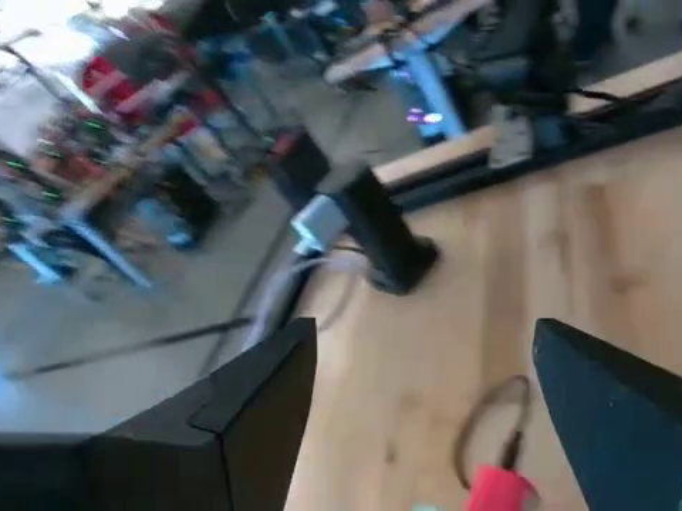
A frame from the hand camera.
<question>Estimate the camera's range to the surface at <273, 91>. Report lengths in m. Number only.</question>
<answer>4.58</answer>
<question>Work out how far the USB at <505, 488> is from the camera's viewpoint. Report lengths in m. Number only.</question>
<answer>0.25</answer>
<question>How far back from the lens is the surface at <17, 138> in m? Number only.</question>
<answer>3.88</answer>
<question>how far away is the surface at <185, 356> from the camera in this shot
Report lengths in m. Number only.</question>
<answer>2.48</answer>
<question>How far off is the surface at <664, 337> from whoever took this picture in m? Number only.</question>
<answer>0.32</answer>
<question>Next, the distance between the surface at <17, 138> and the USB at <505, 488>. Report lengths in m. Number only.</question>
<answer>4.63</answer>
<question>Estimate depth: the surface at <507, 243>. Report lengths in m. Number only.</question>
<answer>0.49</answer>
